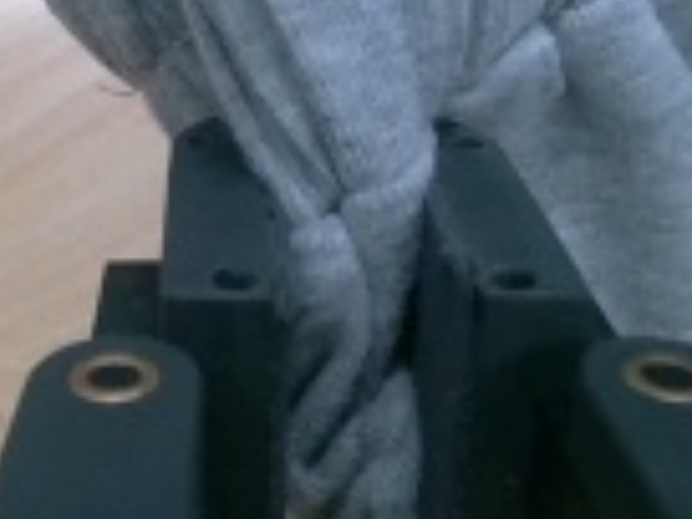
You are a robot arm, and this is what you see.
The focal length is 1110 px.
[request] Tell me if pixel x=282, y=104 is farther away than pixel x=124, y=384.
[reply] yes
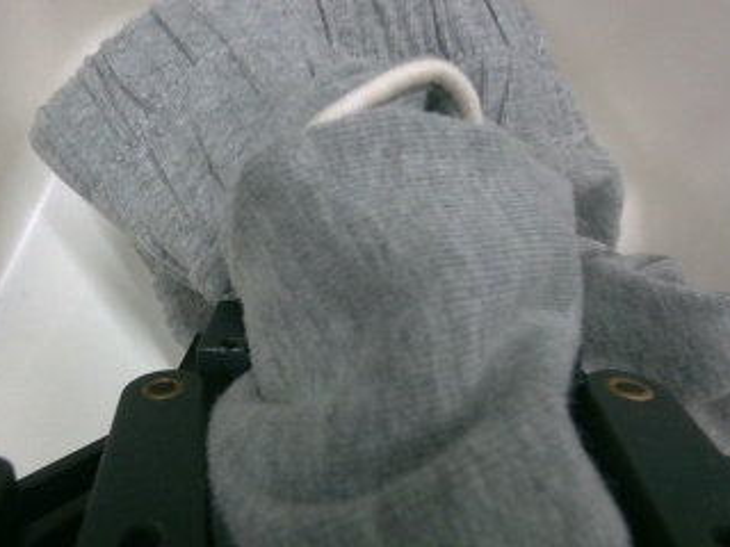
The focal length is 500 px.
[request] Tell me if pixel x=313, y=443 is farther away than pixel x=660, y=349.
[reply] no
